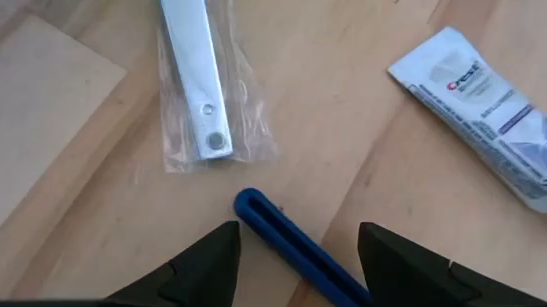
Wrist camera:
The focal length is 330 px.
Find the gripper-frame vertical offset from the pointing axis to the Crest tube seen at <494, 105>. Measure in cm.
The gripper's vertical error to the Crest tube seen at <494, 105>, expressed in its own frame, is 4.1 cm up.

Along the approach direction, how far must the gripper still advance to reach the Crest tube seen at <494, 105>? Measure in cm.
Approximately 2.8 cm.

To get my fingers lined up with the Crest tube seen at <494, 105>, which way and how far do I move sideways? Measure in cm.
Approximately 7.4 cm to the right.

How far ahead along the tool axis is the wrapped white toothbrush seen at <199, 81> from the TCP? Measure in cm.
That'd be 2.4 cm.

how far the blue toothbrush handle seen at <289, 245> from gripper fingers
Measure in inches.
Estimated at 0.2 in.

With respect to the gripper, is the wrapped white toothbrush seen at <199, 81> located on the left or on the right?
Left, no doubt.

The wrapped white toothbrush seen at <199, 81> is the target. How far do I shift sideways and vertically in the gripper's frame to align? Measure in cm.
It's 3.6 cm to the left and 5.0 cm up in the gripper's frame.

